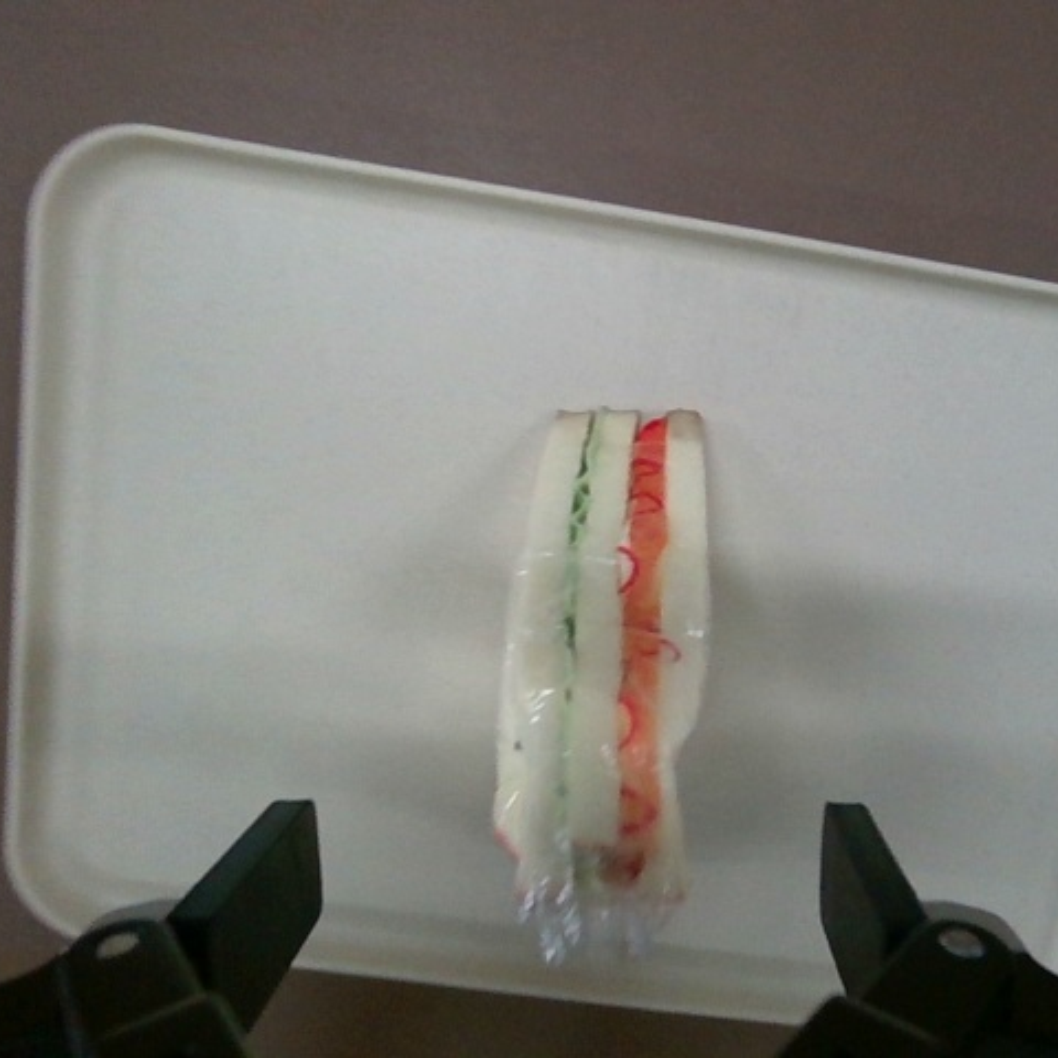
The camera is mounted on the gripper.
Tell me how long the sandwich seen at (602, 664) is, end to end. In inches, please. about 6.1 inches
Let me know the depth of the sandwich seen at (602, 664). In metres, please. about 0.216 metres
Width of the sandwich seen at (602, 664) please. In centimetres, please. about 5.3 centimetres
